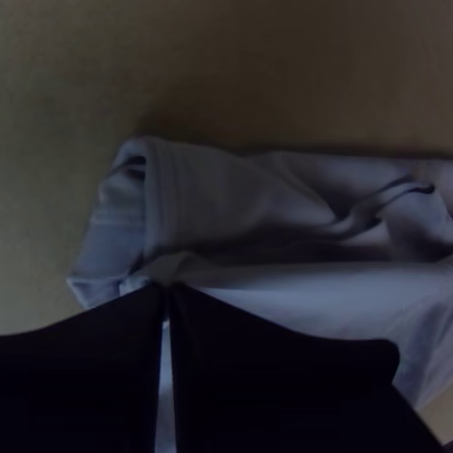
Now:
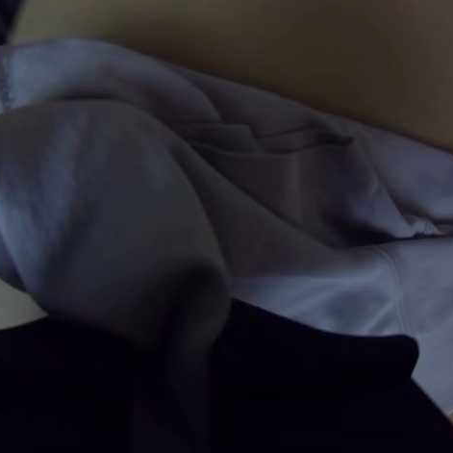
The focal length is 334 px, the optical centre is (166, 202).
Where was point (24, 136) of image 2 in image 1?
moved
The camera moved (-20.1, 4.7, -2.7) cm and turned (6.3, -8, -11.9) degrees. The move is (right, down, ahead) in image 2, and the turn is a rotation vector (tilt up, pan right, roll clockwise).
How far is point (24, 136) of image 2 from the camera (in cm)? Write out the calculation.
Same point in image 1: it moved, so can't triangulate
Estimated depth ~ 7.7 cm
